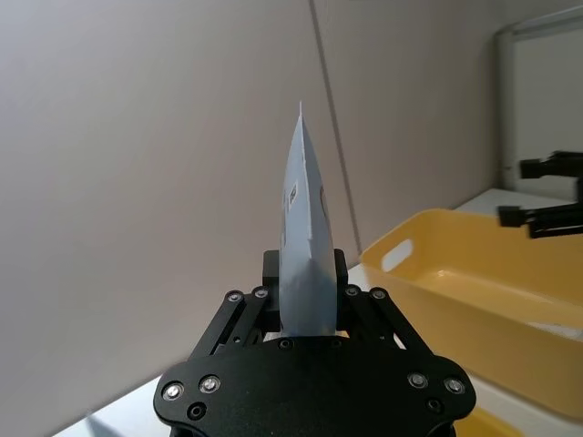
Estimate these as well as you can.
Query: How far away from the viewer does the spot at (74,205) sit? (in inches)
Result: Somewhere near 15.9 inches.
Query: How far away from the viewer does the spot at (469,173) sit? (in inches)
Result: Somewhere near 32.9 inches.
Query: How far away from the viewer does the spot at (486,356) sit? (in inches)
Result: Somewhere near 15.1 inches.
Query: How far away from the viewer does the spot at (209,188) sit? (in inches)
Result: Somewhere near 19.8 inches.
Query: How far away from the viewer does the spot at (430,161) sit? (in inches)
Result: Somewhere near 29.5 inches.
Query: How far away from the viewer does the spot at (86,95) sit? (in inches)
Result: Somewhere near 15.2 inches.
